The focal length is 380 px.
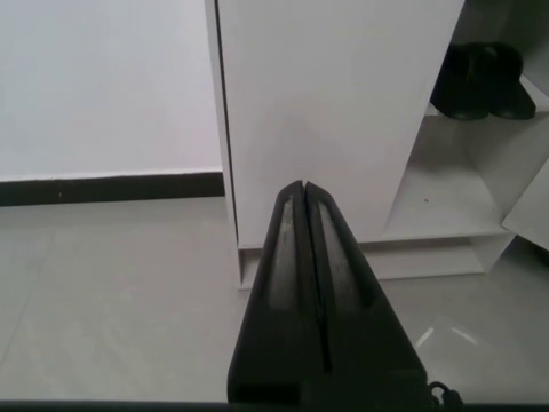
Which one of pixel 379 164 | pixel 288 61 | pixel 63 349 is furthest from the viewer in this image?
pixel 63 349

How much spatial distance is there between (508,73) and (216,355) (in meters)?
0.72

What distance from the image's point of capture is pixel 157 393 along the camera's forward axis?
0.64m

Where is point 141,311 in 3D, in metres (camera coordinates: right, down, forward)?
(-0.271, 0.214, 0.749)

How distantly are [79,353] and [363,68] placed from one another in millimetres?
696

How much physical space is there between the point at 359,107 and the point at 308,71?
0.293 ft

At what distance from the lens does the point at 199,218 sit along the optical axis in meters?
0.89

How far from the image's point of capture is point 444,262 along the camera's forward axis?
0.82 metres

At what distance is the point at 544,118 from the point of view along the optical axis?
62.6cm

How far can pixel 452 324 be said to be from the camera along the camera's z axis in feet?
2.47

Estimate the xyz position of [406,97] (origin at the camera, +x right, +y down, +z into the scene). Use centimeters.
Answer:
(17.2, -14.1, 48.7)

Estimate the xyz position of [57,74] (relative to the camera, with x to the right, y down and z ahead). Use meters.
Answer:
(-0.419, -0.253, 0.714)

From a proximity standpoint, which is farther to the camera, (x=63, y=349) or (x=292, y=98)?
(x=63, y=349)

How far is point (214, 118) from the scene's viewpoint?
0.80m

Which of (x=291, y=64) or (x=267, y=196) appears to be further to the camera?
(x=267, y=196)

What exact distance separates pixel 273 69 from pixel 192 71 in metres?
0.35

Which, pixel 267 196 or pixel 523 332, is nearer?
pixel 267 196

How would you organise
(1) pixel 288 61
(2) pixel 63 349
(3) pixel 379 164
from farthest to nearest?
1. (2) pixel 63 349
2. (3) pixel 379 164
3. (1) pixel 288 61

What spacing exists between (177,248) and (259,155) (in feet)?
1.34

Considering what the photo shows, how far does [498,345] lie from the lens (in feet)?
2.39

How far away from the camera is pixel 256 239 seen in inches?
25.57

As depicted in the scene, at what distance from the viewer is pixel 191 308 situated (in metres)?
0.76

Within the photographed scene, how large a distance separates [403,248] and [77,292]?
0.71 meters
